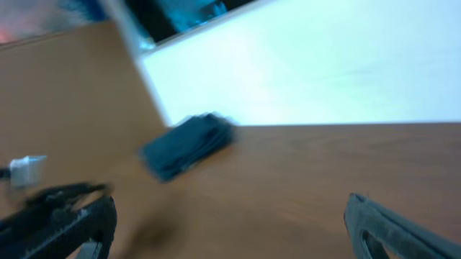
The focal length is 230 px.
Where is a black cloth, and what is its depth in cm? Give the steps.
Position in the image: (204, 134)
Opposite edges: (149, 168), (225, 120)
Apparent span = sqrt((225 - 149)^2 + (168 - 120)^2) = 90 px
Actual span ≈ 30.6 cm
Depth = focal length * actual span / apparent span = 230 * 30.6 / 90 = 78.2 cm
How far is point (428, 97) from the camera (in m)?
0.487
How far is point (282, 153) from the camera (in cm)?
61.0
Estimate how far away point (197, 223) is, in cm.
49.4
